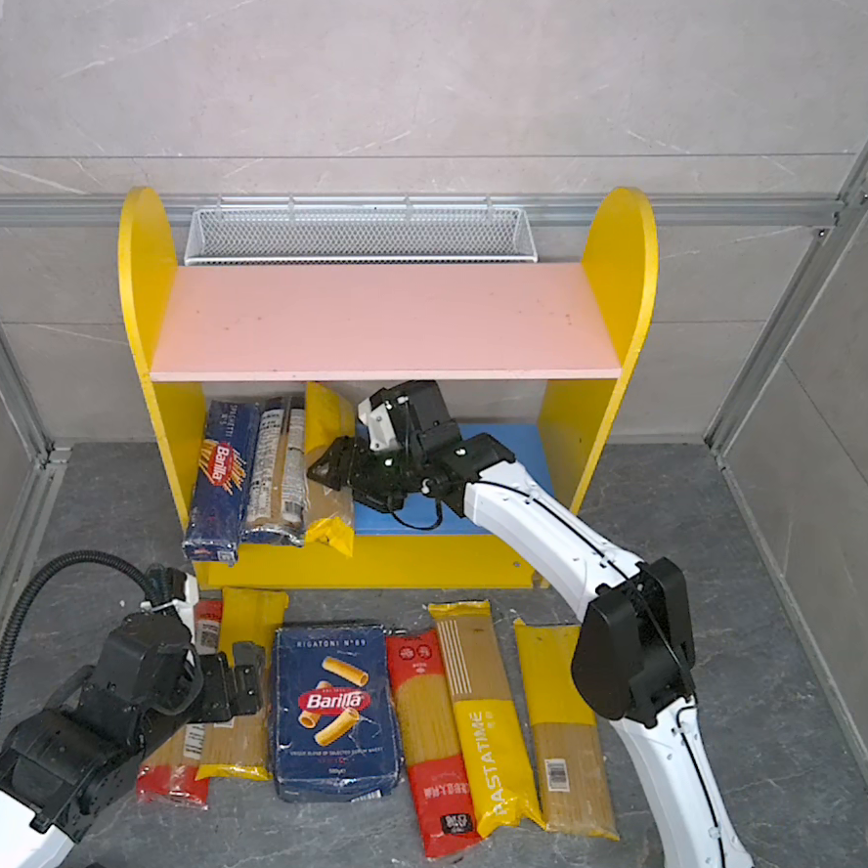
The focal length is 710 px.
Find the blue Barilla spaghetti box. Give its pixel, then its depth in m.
(218, 503), 0.914 m
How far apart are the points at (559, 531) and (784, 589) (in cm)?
67.2
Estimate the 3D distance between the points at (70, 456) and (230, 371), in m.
0.61
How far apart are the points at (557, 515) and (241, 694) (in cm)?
34.1
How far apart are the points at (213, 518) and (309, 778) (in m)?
0.33
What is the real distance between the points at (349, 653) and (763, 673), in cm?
56.5
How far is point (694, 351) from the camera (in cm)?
112.5
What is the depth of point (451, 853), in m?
0.80
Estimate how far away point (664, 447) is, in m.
1.24
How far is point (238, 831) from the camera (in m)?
0.83
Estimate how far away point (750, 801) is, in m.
0.86
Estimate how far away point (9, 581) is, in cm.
108.2
